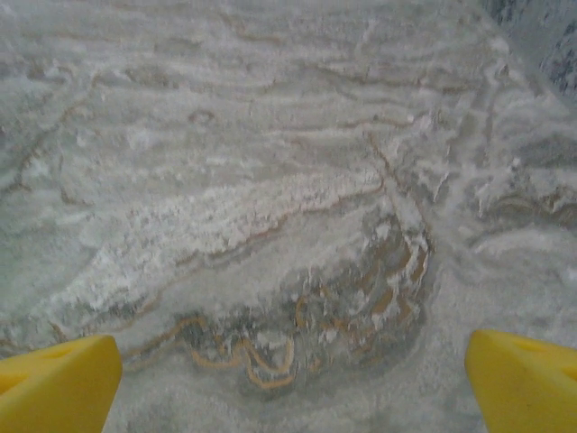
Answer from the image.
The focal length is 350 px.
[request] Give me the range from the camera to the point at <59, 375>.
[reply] about 7 cm
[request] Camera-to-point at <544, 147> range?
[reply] about 21 cm
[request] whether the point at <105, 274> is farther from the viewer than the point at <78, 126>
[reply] no
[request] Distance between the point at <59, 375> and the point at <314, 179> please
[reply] about 14 cm
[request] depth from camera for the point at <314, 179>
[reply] about 18 cm
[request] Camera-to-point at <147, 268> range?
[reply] about 15 cm
